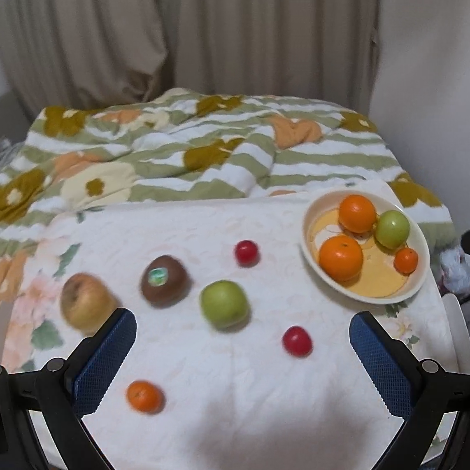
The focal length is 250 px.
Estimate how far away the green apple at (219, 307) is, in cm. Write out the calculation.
Real span ≈ 5.1 cm
Opposite edges: (202, 314), (247, 298)
Span in pixels = √((247 − 202)² + (314 − 298)²) = 48 px
Depth = focal length × real span / span in pixels = 250 × 5.1 / 48 = 26.6 cm
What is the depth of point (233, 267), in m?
0.328
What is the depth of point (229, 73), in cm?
118.3
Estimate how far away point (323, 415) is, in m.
0.208
